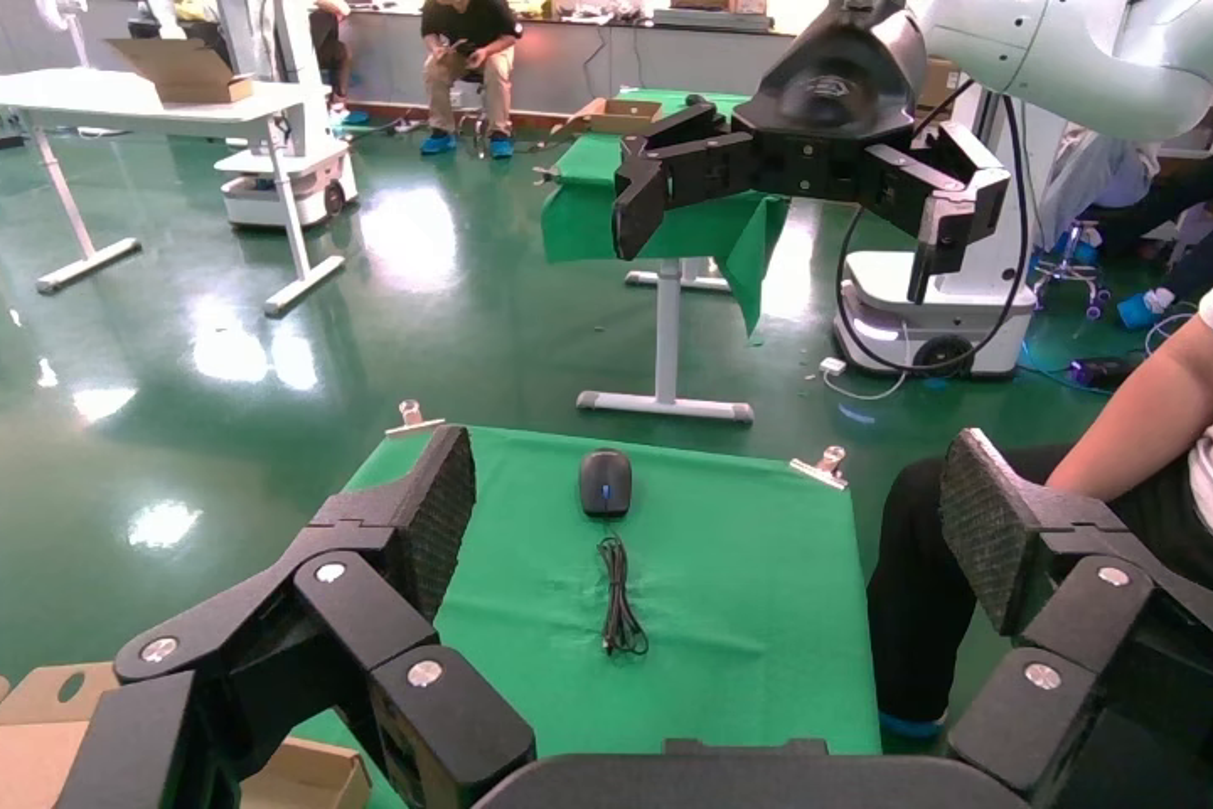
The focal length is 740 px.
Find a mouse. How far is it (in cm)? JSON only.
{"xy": [607, 481], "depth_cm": 83.8}
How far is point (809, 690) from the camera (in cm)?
65.6
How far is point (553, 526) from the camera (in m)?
0.815
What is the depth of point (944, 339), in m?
2.236
